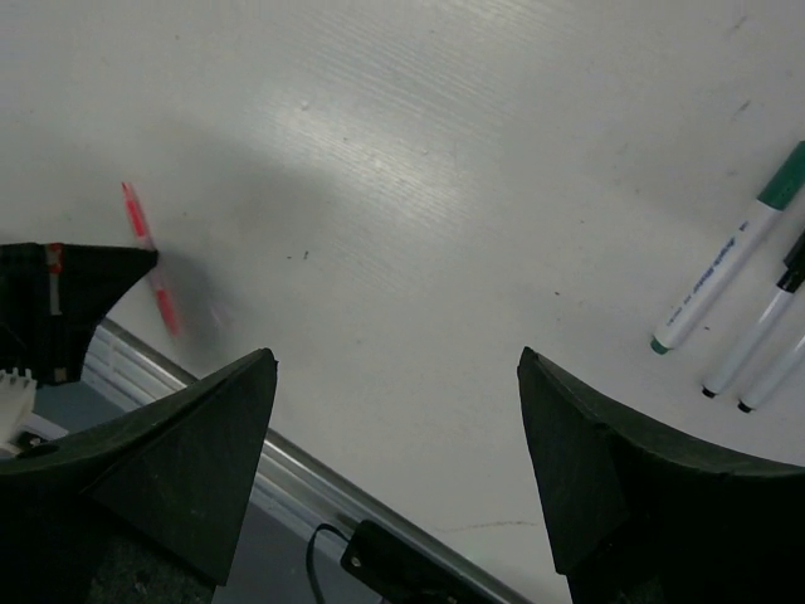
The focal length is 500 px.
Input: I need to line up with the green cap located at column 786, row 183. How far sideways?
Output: Right: 177mm
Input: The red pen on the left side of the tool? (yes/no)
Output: Yes
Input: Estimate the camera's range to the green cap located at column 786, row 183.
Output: 225mm
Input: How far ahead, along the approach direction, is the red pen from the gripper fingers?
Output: 230mm
